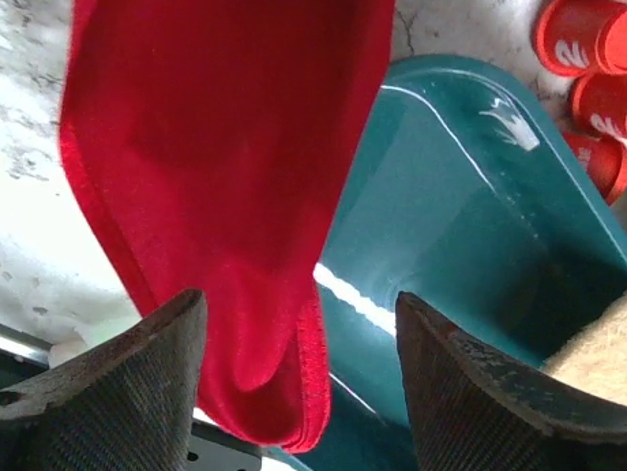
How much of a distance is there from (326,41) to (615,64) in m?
0.11

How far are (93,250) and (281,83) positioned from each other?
0.13m

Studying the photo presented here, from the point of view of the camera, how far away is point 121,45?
0.18 metres

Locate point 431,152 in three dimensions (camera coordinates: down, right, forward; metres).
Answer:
(-0.038, 0.054, 0.247)

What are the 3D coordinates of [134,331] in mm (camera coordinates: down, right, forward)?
(20, -37, 110)

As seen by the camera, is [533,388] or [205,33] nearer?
[533,388]

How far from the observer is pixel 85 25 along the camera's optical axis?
160 millimetres

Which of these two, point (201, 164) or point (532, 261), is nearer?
point (201, 164)

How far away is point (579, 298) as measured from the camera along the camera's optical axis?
0.28 m

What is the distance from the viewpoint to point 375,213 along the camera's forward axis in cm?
25.7

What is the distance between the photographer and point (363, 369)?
293 millimetres

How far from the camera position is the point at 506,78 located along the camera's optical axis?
174 mm

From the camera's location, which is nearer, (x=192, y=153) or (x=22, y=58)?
(x=192, y=153)

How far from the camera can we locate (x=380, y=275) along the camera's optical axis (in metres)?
0.27

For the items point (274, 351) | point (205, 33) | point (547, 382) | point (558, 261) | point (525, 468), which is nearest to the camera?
point (525, 468)

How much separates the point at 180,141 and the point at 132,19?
4.6 centimetres

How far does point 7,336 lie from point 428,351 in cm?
22.9

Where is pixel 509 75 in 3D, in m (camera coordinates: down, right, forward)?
(-0.052, 0.064, 0.174)

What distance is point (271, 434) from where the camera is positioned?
176mm

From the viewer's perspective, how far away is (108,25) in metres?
0.17

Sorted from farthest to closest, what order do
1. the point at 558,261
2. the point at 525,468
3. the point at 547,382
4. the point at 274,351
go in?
the point at 558,261, the point at 274,351, the point at 547,382, the point at 525,468

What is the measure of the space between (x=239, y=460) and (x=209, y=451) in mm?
19

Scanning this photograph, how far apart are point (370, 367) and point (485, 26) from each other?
0.18 metres
